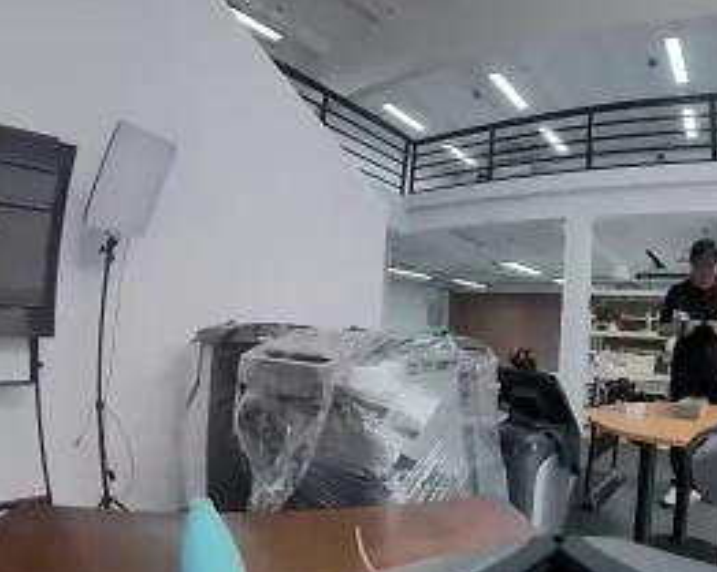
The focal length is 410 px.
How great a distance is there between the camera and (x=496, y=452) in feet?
3.882

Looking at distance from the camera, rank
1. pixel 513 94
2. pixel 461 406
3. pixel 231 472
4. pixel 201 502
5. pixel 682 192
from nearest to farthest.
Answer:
1. pixel 201 502
2. pixel 461 406
3. pixel 231 472
4. pixel 682 192
5. pixel 513 94

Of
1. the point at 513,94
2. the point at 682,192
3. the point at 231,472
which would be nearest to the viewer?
the point at 231,472

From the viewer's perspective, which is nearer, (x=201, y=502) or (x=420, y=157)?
(x=201, y=502)

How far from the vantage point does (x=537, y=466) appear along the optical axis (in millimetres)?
1405

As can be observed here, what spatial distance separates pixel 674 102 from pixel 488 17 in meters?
2.631

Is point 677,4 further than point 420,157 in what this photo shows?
No

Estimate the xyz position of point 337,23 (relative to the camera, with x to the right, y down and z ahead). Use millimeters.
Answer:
(-549, -3739, 5894)

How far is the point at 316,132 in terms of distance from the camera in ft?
8.690

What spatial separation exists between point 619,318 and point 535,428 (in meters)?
2.663

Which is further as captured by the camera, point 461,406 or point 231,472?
point 231,472

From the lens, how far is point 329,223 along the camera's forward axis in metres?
2.716

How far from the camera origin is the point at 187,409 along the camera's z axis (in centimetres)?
187.1

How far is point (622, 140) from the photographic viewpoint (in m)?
3.587

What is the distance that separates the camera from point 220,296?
213.7 centimetres

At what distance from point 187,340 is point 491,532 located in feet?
5.577

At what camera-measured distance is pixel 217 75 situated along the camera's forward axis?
7.078 ft

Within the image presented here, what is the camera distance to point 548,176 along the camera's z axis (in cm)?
395.4

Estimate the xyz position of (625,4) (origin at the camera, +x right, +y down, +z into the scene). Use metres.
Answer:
(2.611, -3.381, 3.606)

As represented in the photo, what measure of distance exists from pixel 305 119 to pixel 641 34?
13.407 ft

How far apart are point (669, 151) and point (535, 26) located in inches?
95.67

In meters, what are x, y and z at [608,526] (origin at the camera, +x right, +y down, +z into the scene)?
(1.106, 1.188, 1.528)

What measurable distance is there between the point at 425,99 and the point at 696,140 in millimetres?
4020
